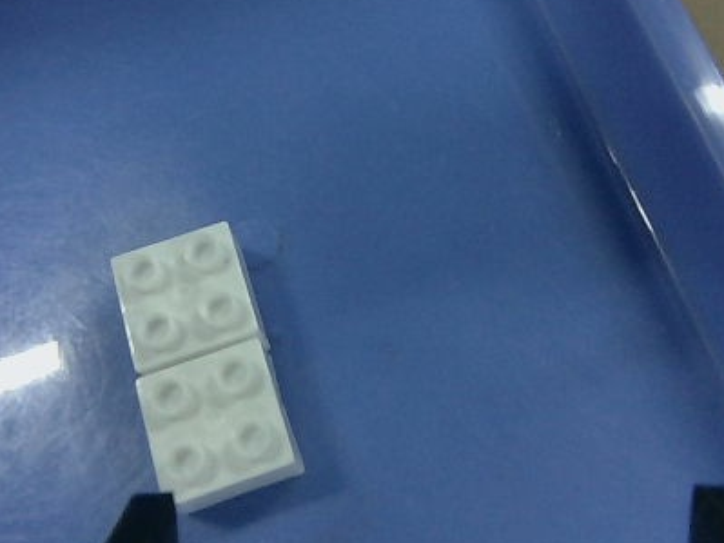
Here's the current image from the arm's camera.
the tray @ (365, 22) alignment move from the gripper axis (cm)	left 1.3, up 10.7
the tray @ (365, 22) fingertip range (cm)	16.3
